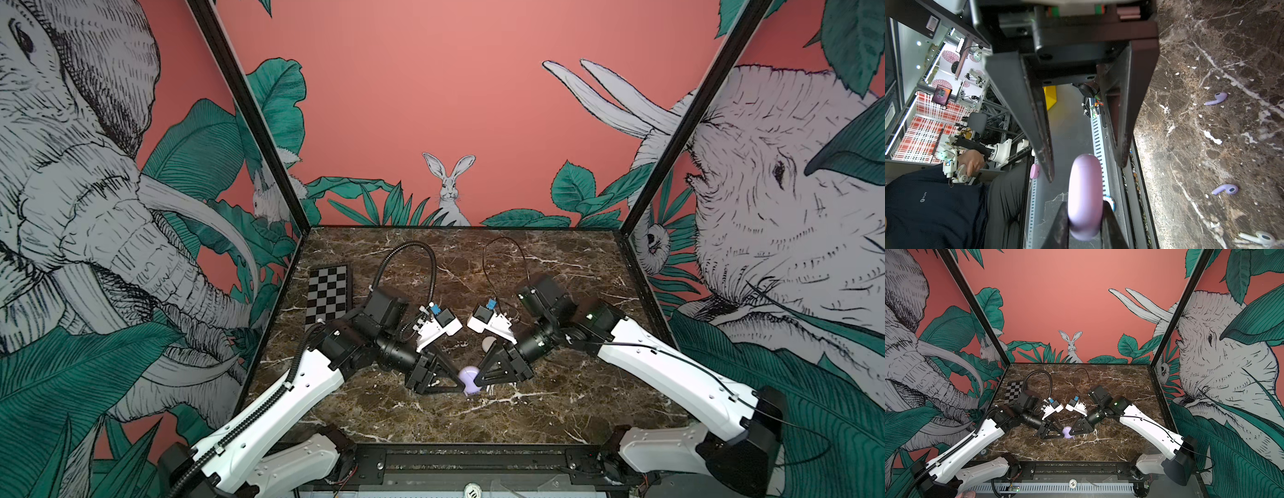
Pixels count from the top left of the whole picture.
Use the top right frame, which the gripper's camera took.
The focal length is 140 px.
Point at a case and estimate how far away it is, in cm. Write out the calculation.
Location: (1085, 194)
Endpoints: (1068, 196), (1103, 198)
Size in the image = √((1103 - 1068)² + (198 - 196)²) = 35 px
Real size ≈ 2.0 cm
Depth = focal length × real size / size in the image = 140 × 2.0 / 35 = 8.0 cm
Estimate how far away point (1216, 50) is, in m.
0.28
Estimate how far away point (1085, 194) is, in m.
0.08
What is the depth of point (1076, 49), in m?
0.08
